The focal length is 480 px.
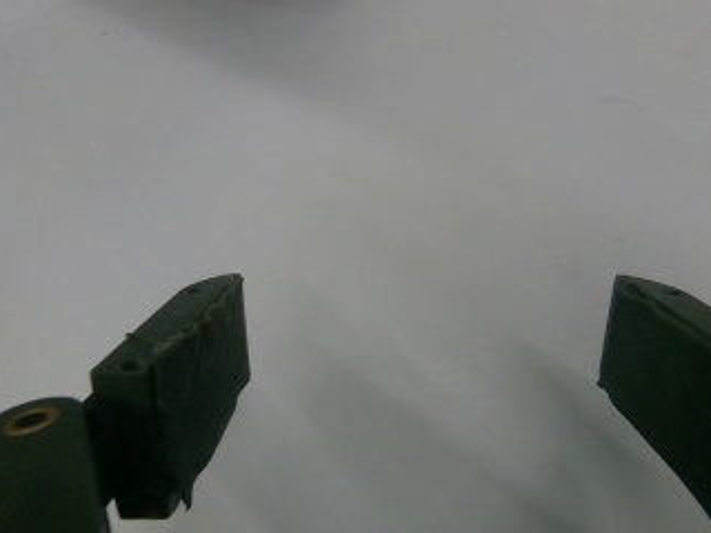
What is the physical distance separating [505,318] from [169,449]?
0.090 meters

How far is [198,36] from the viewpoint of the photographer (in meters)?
0.208

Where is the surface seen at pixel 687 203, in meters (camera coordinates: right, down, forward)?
(0.098, -0.019, 0.137)

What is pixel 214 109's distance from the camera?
0.182m

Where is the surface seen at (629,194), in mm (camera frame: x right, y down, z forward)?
(83, -22, 141)

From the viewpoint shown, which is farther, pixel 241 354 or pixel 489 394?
pixel 489 394

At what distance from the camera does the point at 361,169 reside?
15.8 cm

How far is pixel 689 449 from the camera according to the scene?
0.069 meters

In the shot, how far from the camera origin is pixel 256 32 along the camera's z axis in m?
0.205

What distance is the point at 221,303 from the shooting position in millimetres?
82

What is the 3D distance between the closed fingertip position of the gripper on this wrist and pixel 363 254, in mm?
34

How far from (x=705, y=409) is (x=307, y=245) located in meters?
0.106

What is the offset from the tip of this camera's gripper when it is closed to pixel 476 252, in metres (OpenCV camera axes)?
(0.021, -0.011, 0.026)

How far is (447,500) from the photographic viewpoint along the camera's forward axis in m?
0.108

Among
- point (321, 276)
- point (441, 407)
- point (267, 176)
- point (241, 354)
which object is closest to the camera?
point (241, 354)

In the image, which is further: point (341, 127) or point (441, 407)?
point (341, 127)

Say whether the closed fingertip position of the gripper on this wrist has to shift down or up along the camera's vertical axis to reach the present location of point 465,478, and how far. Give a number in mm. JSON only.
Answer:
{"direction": "down", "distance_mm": 42}

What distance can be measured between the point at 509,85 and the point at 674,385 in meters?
0.129

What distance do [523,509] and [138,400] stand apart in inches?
3.40

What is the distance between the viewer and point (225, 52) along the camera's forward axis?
20.0cm

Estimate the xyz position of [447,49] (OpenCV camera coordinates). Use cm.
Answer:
(3.6, -8.4, 18.4)

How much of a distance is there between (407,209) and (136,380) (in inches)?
4.01

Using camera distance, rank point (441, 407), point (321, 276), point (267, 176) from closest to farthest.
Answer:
point (441, 407) < point (321, 276) < point (267, 176)

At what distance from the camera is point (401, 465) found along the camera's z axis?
11.3cm

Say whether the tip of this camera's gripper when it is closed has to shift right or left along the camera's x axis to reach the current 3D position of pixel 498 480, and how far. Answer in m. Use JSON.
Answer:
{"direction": "right", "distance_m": 0.019}

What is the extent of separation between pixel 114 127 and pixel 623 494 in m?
0.198

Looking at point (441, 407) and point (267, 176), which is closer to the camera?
point (441, 407)
